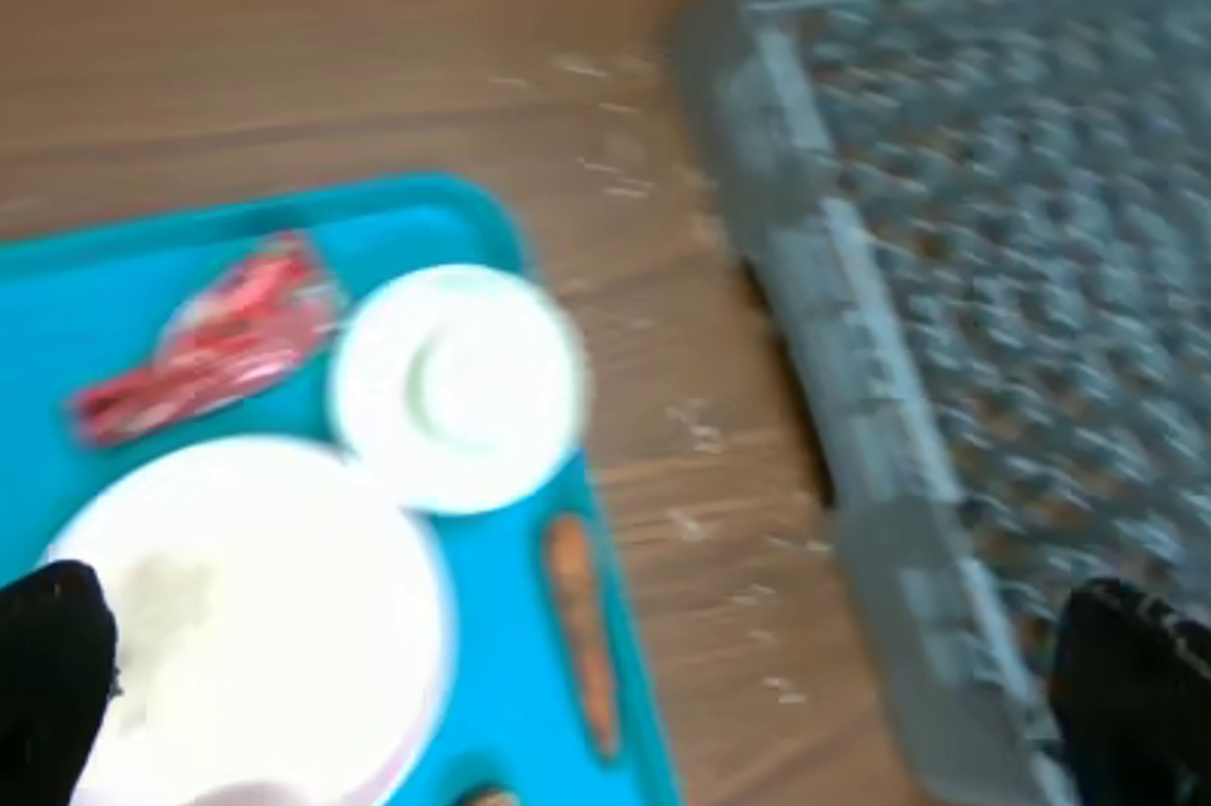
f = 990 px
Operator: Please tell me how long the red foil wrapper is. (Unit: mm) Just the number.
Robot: 129
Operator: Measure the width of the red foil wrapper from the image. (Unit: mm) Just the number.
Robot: 49
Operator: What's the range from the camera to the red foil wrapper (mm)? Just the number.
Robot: 470
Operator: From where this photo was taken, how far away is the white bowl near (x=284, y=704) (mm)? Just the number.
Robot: 453
